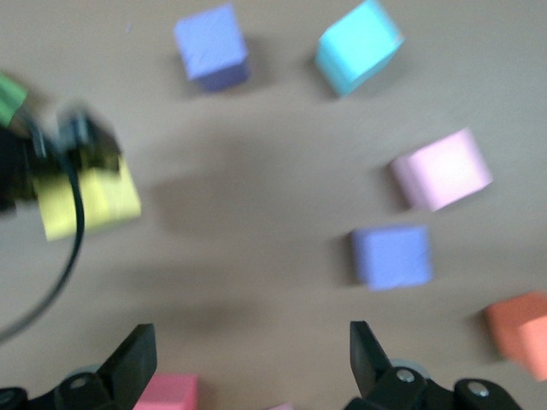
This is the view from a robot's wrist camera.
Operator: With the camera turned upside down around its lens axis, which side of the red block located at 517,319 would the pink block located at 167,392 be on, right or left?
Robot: right
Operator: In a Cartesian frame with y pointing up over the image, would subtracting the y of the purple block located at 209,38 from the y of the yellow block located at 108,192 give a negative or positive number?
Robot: negative
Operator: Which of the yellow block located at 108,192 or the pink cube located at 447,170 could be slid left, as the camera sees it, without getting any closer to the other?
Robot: the yellow block
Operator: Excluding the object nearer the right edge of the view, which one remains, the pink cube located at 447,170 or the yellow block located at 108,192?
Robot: the yellow block
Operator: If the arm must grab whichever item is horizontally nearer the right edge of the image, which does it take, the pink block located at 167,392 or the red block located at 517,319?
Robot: the red block
